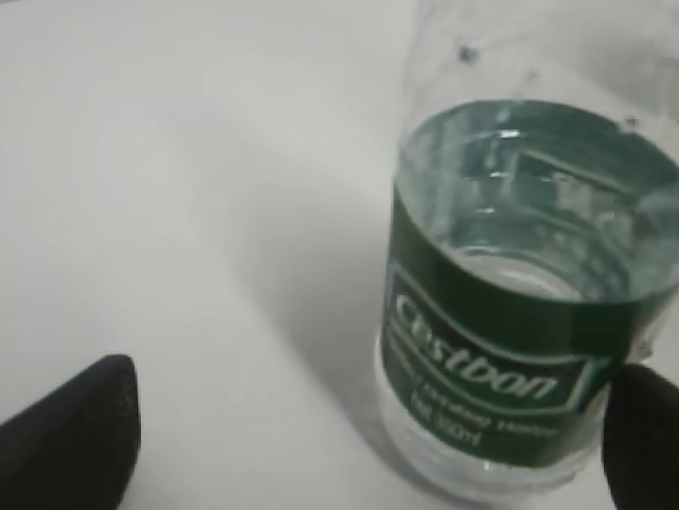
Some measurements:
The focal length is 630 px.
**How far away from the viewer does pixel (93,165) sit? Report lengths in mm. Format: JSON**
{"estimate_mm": 247}

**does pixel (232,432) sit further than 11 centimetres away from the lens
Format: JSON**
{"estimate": true}

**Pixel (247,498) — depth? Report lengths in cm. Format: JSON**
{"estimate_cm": 15.8}

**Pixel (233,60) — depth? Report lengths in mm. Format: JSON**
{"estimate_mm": 310}

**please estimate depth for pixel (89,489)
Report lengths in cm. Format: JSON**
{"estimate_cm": 10.4}

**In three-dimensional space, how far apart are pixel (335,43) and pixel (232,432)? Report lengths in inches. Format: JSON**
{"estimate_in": 8.8}

